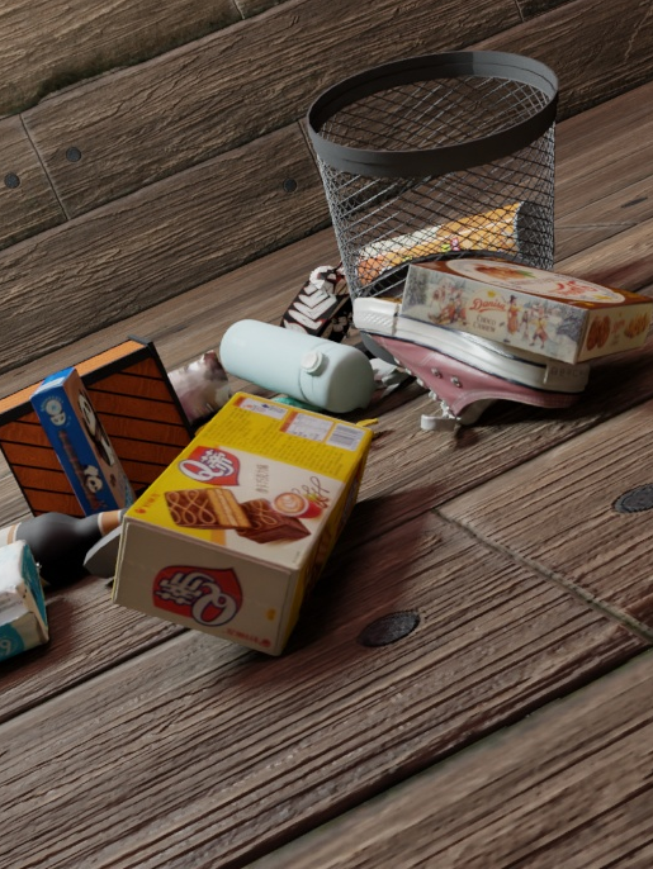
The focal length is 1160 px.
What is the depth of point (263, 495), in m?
0.73
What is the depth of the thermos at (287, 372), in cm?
117.0
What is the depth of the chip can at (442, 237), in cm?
128.0
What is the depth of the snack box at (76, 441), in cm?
105.3
